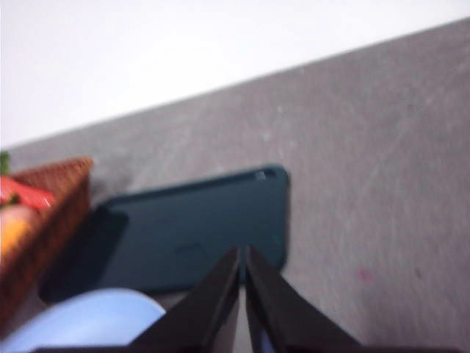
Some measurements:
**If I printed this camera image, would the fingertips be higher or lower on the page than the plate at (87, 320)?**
Higher.

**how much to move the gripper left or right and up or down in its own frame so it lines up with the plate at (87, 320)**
Left: 134 mm; down: 149 mm.

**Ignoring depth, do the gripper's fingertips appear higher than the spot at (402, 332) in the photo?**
Yes.

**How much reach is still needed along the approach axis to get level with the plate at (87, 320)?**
120 mm.

